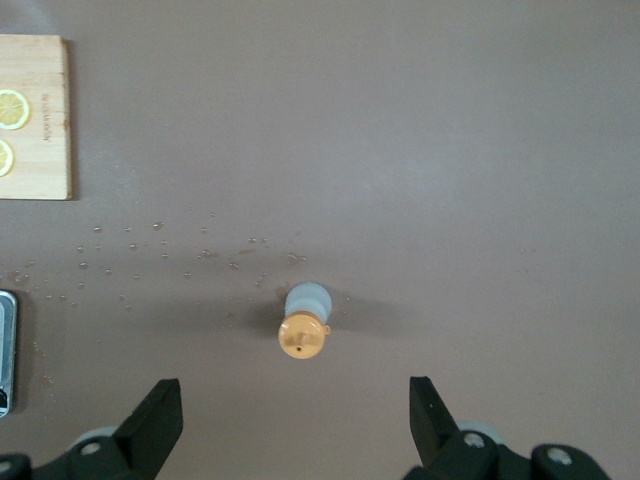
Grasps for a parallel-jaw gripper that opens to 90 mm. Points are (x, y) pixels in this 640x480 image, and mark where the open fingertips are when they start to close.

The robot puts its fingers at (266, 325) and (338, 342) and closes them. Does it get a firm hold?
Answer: Yes

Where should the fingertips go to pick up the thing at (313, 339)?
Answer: [[273, 322], [334, 337]]

